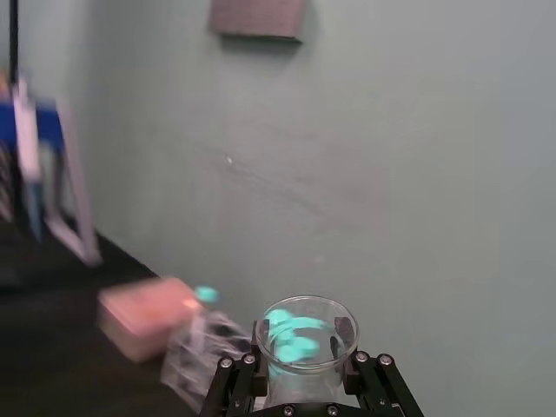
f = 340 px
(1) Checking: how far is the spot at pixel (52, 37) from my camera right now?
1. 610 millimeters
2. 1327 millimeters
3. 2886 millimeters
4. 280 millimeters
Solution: 2
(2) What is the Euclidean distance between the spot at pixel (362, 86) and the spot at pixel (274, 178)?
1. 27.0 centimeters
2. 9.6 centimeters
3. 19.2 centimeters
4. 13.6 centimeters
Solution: 1
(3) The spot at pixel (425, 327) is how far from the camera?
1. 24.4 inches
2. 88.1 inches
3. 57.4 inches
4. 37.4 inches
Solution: 1
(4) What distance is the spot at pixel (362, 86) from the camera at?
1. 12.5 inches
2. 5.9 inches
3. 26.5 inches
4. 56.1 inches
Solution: 3
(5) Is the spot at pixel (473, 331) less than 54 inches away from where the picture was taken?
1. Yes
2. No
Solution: 1
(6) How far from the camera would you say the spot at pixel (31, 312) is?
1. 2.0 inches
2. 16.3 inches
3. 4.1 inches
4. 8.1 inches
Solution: 2
